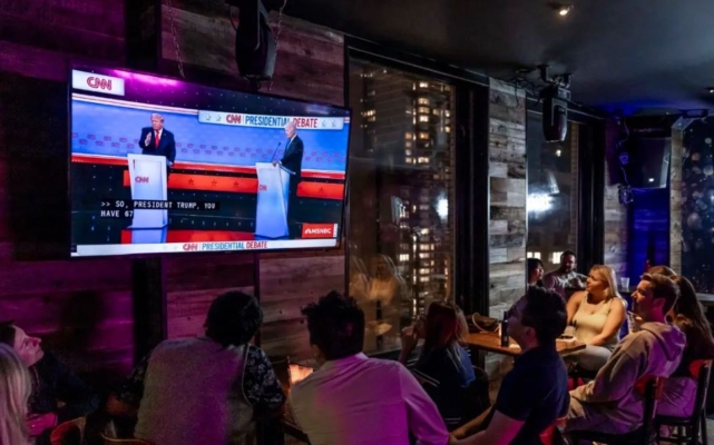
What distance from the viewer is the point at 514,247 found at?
209 inches

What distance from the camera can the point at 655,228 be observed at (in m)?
7.26

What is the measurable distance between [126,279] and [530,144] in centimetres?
442

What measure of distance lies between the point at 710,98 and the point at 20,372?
6.68 metres

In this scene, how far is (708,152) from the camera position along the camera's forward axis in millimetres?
7336

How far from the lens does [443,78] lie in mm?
4742

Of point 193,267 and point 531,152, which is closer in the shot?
point 193,267

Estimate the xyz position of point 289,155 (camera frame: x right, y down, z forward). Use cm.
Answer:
(-36, -36, 310)

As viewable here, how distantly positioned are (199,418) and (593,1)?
3003mm

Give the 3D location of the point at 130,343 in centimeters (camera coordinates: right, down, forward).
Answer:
(-115, 61, 295)

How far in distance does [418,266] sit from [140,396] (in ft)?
9.42

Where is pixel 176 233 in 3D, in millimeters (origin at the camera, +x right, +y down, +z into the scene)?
(-856, 50, 2762)

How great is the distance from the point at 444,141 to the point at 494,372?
2.06 meters

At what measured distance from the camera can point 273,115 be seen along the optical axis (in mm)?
3008

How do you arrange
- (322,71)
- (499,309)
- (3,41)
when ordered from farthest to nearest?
(499,309), (322,71), (3,41)

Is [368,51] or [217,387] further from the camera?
[368,51]

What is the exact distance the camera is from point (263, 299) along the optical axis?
3.45 meters

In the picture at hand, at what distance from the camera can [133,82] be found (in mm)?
2520

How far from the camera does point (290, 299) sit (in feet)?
11.8

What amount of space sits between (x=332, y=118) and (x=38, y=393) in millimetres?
1925

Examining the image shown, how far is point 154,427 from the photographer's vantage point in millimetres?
2094

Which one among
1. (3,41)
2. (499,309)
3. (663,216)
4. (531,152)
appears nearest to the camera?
(3,41)

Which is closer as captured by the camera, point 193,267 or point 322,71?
point 193,267
